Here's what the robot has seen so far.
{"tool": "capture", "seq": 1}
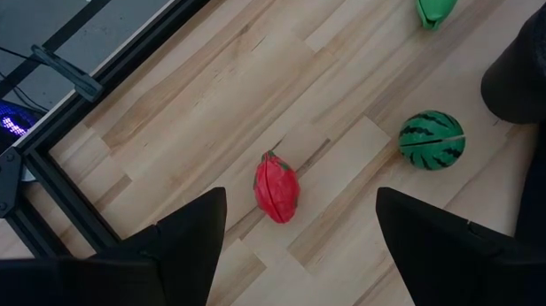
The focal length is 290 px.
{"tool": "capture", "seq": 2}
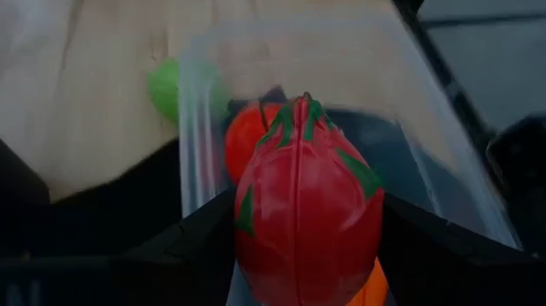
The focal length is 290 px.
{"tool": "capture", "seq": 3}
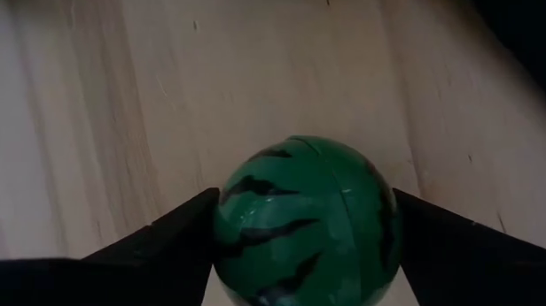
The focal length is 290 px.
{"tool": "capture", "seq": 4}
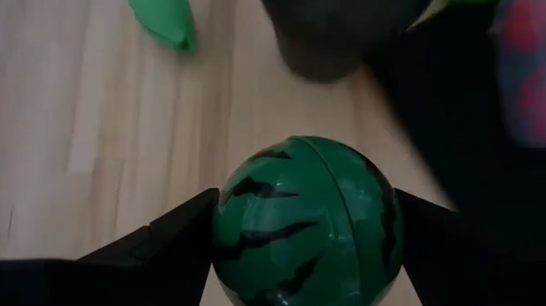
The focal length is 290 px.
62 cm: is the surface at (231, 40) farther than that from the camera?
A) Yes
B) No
B) No
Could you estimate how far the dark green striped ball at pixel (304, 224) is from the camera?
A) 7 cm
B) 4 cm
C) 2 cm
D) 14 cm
A) 7 cm
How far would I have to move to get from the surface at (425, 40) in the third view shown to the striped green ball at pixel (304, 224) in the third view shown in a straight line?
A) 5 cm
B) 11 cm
B) 11 cm
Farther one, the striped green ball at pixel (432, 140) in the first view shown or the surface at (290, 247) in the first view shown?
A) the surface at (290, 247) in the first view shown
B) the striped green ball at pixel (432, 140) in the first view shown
A) the surface at (290, 247) in the first view shown
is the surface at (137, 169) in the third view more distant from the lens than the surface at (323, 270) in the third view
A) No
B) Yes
B) Yes
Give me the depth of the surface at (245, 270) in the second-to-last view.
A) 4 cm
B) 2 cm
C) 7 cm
C) 7 cm
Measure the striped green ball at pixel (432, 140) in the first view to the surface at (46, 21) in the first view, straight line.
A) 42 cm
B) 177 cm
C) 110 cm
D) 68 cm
B) 177 cm
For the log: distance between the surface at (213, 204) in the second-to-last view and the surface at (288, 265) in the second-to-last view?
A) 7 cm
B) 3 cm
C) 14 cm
B) 3 cm
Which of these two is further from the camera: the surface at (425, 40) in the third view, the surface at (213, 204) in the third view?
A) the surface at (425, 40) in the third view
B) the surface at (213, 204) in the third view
A) the surface at (425, 40) in the third view
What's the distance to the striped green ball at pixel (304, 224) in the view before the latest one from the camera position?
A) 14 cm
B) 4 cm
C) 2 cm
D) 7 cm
D) 7 cm
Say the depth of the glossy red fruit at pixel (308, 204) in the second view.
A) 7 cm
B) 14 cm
A) 7 cm
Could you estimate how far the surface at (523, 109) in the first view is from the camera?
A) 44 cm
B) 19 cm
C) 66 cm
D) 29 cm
D) 29 cm
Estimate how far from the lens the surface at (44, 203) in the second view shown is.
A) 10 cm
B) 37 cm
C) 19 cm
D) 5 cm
C) 19 cm
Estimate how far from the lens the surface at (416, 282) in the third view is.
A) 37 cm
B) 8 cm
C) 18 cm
B) 8 cm
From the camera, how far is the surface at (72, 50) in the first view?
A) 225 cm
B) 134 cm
B) 134 cm
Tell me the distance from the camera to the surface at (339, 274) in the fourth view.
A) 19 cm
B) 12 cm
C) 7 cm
C) 7 cm
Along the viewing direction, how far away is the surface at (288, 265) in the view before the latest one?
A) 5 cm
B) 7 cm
B) 7 cm
